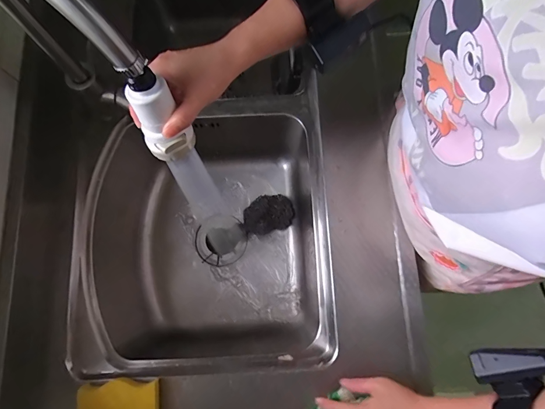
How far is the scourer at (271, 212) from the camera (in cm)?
72.9
